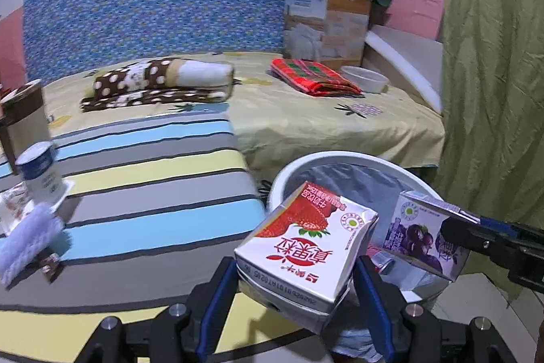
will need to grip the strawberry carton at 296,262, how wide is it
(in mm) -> 49 millimeters
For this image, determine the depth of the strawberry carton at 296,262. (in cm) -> 10.7 centimeters
